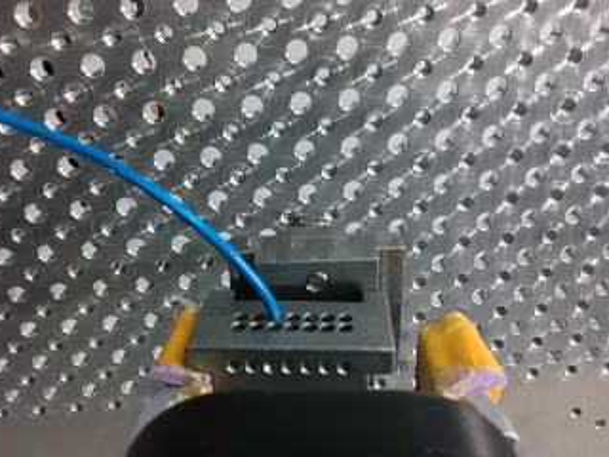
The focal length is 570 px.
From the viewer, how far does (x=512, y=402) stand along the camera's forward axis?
0.31m

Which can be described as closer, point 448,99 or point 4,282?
point 448,99

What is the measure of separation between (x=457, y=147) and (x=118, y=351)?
0.19 meters

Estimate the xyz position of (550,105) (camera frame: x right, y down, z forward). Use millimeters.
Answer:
(103, -51, 239)

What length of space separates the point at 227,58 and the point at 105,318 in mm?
139

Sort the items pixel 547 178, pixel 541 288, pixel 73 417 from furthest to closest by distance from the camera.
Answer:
pixel 73 417 > pixel 541 288 > pixel 547 178

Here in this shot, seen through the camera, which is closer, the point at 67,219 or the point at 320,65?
the point at 320,65

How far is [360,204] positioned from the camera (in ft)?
0.84

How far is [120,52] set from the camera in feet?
0.75

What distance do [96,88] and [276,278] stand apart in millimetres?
143

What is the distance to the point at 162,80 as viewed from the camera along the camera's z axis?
0.762 feet

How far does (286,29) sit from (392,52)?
0.141ft

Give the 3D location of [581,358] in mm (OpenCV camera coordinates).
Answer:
(144, 68, 295)

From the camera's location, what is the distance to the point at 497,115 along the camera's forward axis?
24.0 centimetres

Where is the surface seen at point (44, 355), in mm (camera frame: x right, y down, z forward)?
(-129, 63, 288)

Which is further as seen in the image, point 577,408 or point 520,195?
point 577,408

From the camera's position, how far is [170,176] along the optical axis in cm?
24.9

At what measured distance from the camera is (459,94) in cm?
23.6

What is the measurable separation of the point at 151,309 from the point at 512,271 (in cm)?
17.5

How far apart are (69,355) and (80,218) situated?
0.08 metres

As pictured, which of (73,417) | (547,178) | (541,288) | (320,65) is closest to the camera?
(320,65)

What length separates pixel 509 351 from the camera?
292 mm

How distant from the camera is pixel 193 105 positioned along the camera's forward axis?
237mm
